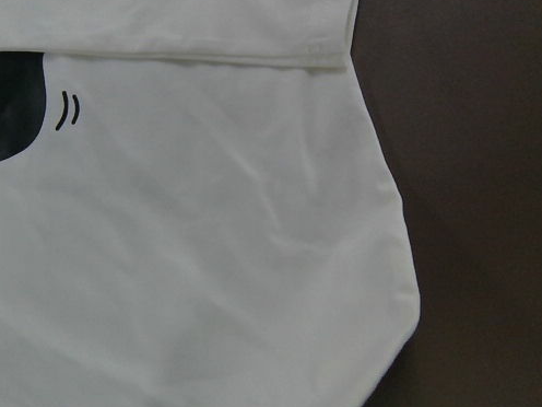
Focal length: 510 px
Tell me whether the spot at (x=40, y=306) is closer to the camera than the spot at (x=384, y=364). (yes/no)
Answer:
no
Give the depth of the spot at (x=161, y=282) relative to the camera. I need it in meters. Just the number.
Answer:
0.249
how far apart the spot at (x=191, y=297) and the spot at (x=40, y=306)
I need it in meters. Just the number.
Answer:
0.083
From the camera, how far is the spot at (x=228, y=240)? I need it in meters. Just the number.
Answer:
0.246
please estimate depth for the spot at (x=94, y=43)
I need it in meters. Just the number.
Answer:
0.265
For this image, determine the depth of the spot at (x=191, y=297). I need it in meters. Just the number.
Answer:
0.244
Find the depth of the spot at (x=196, y=364). I need it in meters. Just the number.
Answer:
0.237
